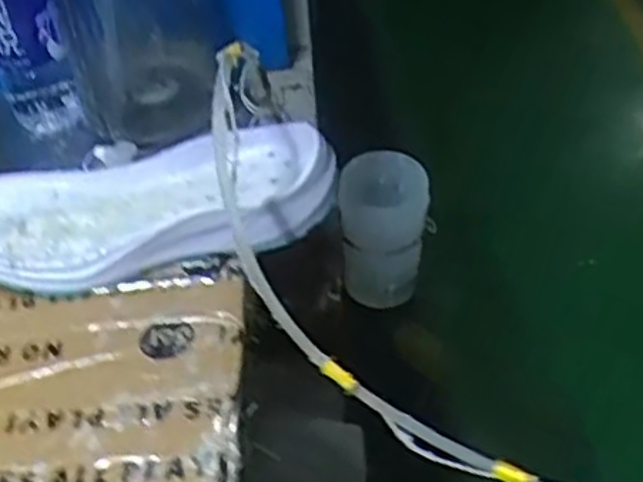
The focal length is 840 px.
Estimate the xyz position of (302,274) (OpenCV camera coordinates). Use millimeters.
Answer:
(-17, 31, 776)

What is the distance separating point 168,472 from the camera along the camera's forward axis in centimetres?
45.2

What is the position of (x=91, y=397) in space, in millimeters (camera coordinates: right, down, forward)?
(-136, 92, 493)

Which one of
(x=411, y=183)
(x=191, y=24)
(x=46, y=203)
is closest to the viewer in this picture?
(x=46, y=203)

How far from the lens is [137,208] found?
59.4 cm

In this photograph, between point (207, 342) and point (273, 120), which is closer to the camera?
point (207, 342)

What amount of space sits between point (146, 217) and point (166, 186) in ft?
0.094

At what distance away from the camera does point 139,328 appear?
531mm

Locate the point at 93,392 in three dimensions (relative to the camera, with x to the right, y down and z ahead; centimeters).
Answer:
(-13.5, 9.0, 49.5)

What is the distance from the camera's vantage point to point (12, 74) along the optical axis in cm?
68.4

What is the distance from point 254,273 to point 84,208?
0.177m

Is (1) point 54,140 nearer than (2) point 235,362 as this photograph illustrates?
No

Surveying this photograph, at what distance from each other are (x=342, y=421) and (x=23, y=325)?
68.3 cm

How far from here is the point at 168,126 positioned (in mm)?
742

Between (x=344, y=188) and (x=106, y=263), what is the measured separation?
8.98 inches

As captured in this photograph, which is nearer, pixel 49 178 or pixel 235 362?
pixel 235 362

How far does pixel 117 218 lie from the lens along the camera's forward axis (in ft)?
1.929

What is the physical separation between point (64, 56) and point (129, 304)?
0.761 ft

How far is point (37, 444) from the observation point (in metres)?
0.468

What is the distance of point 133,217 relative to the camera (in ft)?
1.929

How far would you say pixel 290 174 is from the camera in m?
0.586

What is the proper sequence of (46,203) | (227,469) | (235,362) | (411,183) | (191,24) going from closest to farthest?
(227,469)
(235,362)
(46,203)
(191,24)
(411,183)

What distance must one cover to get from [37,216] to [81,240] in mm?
44
